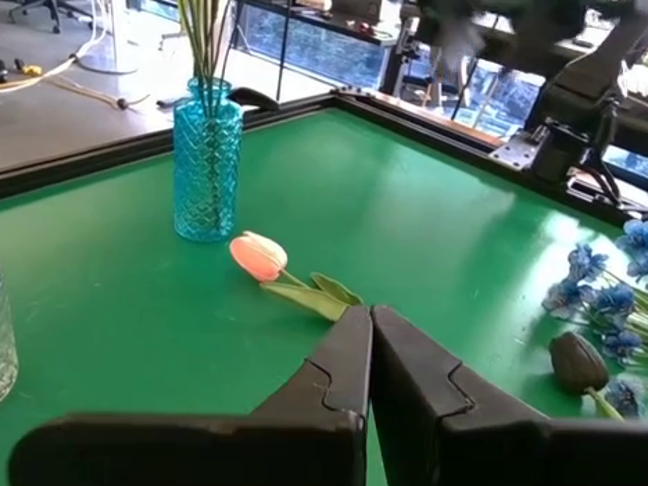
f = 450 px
Q1. Hey, which is nearer the camera, point 501,345 or point 50,95?
A1. Point 501,345.

Q2. Hey, which is nearer the camera, point 31,425 or point 31,295?
A2. Point 31,425.

Q3. Estimate the true distance between point 304,296 and point 501,345.
A3. 6.5 inches.

Q4. What distance separates point 304,296 from the camera?
A4. 13.7 inches.

Q5. How far does point 77,306 lie from the point of view of this shot?
A5. 12.4 inches.

Q6. What is the distance between the camera and point 28,281?
A6. 12.8 inches.

Q7. What is the distance between point 77,306 and point 31,425, measured point to point?
A7. 3.7 inches.

